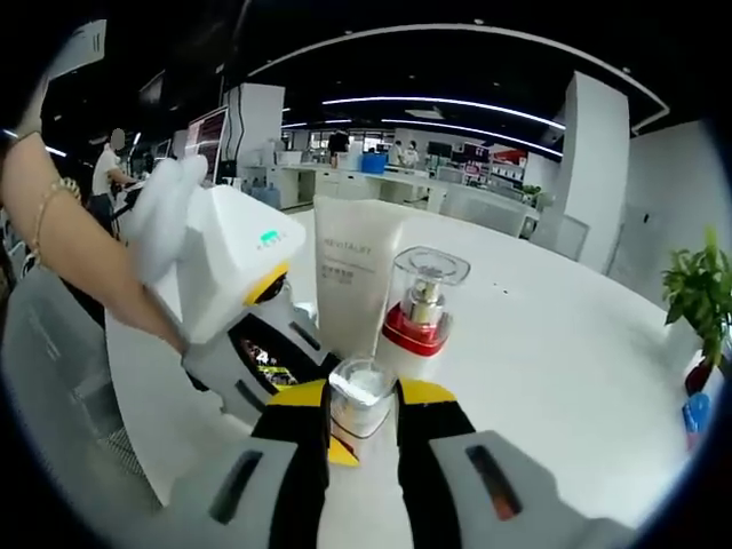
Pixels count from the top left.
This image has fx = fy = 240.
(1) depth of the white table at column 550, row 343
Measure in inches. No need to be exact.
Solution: Looks like 12 inches.
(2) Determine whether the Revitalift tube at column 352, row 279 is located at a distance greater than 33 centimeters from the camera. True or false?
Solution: False
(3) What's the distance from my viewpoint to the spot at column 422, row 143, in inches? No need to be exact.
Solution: Estimated at 192 inches.
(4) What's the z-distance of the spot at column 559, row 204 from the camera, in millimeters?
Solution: Estimated at 1842 millimeters.
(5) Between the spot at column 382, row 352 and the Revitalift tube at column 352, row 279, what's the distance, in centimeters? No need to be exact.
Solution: Roughly 5 centimeters.
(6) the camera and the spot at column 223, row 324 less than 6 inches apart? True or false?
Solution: True
